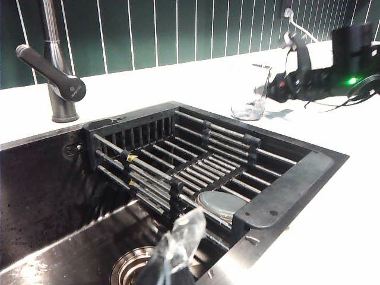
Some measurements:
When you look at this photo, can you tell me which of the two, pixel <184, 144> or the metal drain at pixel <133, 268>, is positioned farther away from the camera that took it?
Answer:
pixel <184, 144>
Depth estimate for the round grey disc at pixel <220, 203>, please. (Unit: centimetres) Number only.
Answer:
37.3
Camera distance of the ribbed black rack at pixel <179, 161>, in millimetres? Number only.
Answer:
527
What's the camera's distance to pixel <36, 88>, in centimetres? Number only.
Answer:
52.6
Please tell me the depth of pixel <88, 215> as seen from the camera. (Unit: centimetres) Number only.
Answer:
53.4
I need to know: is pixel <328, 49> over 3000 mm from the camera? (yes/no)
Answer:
no
